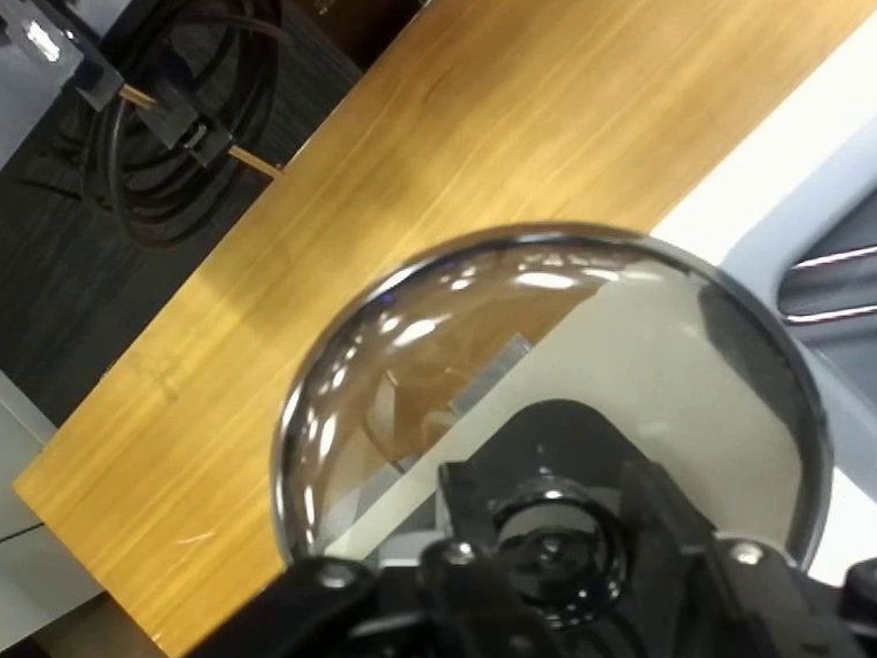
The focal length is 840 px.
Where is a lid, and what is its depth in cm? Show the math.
Position in the image: (556, 357)
Edges: (533, 593), (589, 225)
Span in pixels = sqrt((589 - 533)^2 + (593 - 225)^2) = 372 px
Actual span: about 8.1 cm
Distance from the camera = focal length * actual span / span in pixels = 840 * 8.1 / 372 = 18.3 cm
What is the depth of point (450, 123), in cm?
73.8
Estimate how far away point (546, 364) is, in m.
0.187
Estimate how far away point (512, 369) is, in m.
0.188
